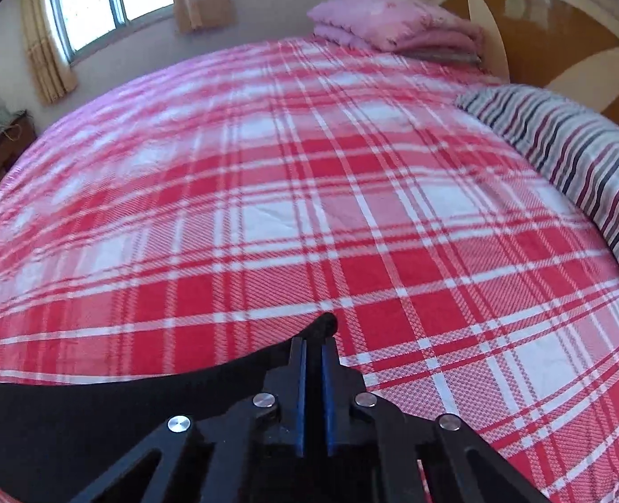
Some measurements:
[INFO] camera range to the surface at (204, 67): 693 mm
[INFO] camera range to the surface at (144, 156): 346 mm
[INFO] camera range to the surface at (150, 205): 272 mm
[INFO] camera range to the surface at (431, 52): 660 mm
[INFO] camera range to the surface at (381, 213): 232 mm
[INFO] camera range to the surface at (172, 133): 383 mm
